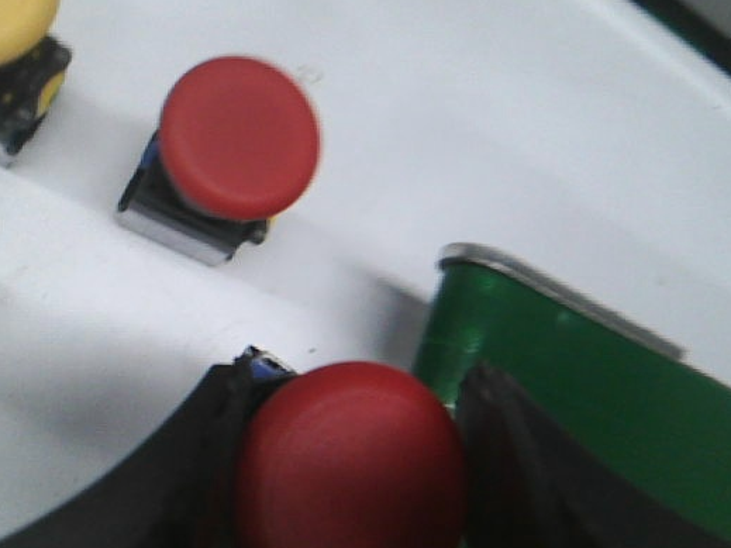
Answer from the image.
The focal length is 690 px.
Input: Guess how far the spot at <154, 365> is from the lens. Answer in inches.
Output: Maybe 8.6 in.
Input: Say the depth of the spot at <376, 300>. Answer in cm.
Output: 25.4 cm.
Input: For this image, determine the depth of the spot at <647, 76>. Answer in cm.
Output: The camera is 32.7 cm from the spot at <647, 76>.
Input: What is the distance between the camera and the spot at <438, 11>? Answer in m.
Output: Depth: 0.282 m.
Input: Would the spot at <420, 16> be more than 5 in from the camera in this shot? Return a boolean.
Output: true
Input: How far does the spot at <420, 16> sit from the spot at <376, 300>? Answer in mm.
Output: Around 118 mm.
